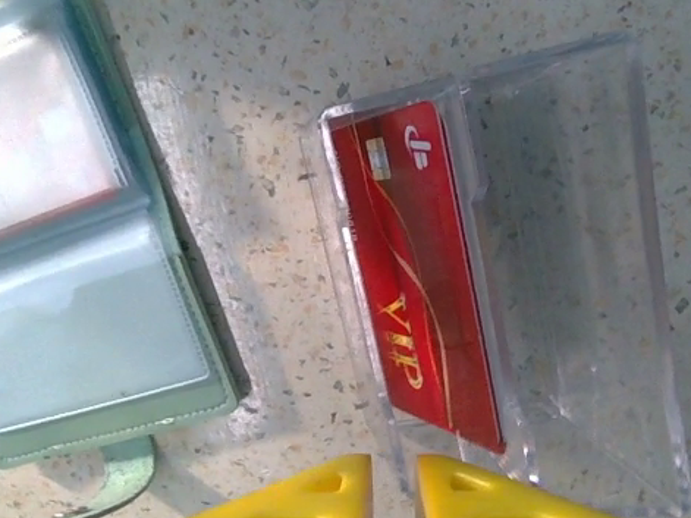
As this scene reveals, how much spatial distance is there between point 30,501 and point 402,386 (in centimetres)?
16.7

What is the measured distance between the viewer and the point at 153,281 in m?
0.197

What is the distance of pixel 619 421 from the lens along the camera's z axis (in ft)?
0.593

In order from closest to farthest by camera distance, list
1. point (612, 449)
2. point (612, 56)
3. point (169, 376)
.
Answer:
point (612, 56) → point (612, 449) → point (169, 376)

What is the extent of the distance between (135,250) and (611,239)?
15.2 centimetres

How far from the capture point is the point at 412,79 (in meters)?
0.173

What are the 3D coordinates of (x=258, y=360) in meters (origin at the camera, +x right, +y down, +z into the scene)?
(-0.030, 0.035, 0.202)

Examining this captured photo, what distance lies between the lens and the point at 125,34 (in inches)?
7.38

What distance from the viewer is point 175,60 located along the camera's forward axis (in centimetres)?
18.6

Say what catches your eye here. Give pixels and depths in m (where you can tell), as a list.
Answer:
- clear plastic box [574,250]
- card holder [60,206]: 0.190 m
- red credit card [420,272]: 0.149 m

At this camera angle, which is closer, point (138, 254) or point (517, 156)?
point (517, 156)

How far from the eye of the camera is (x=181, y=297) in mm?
196

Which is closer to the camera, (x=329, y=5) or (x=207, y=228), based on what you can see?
(x=329, y=5)

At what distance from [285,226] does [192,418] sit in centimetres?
7.7

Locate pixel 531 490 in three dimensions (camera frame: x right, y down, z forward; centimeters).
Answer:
(2.4, 3.0, 7.3)

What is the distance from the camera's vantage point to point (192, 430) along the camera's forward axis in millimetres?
214

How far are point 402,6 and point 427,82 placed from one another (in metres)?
0.023

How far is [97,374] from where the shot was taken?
208 millimetres
